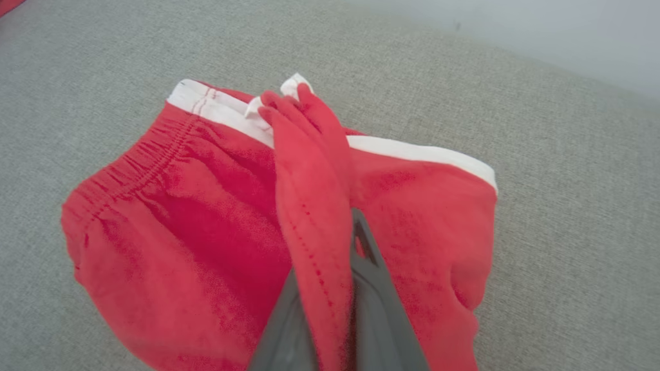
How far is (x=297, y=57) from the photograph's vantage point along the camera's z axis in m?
0.244

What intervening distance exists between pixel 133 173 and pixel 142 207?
0.061ft

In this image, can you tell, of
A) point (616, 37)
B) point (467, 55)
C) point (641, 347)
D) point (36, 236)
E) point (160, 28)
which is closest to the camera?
point (641, 347)

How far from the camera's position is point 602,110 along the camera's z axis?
0.207 m

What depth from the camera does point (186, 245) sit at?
131mm

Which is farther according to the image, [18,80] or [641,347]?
[18,80]

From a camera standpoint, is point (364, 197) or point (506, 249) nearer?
point (364, 197)

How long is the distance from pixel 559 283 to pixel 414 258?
0.309 feet

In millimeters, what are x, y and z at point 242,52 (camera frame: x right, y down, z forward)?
(-65, -100, 249)

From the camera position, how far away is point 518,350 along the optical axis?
0.141 meters

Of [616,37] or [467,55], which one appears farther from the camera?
[616,37]

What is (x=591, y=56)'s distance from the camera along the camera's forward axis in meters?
0.331

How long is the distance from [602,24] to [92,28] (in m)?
0.476

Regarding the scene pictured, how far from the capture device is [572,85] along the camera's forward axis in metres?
0.221

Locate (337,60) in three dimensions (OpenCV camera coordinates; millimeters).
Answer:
(6, -92, 241)

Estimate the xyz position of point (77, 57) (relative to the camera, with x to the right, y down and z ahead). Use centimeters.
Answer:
(-19.8, -10.1, 26.2)

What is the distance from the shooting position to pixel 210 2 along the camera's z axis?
28.8 centimetres

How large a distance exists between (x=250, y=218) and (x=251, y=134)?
0.042 metres

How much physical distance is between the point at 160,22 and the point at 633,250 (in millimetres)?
370

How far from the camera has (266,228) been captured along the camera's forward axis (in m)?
0.135

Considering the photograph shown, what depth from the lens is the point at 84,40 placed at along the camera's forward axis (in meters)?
0.271

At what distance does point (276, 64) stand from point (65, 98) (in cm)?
15.7

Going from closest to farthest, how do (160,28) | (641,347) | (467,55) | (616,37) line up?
1. (641,347)
2. (467,55)
3. (160,28)
4. (616,37)
